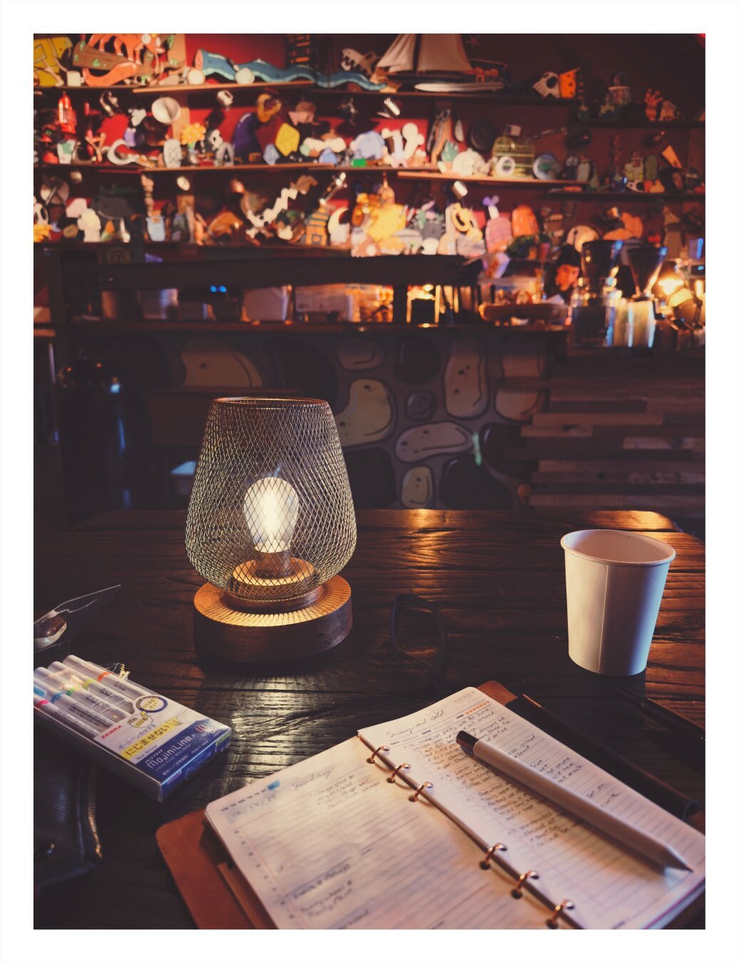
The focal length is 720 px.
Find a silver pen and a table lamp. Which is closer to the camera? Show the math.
Silver pen: at (573, 803), depth ≈ 32.9 cm
Table lamp: at (269, 531), depth ≈ 49.2 cm
Depths: 32.9 < 49.2
Closer: silver pen
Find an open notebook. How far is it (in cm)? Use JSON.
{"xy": [444, 835], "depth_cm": 32.1}
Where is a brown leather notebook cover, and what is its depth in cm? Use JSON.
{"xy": [230, 886], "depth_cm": 29.8}
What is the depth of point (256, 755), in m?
0.374
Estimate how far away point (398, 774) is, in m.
0.356
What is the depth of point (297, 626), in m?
0.463
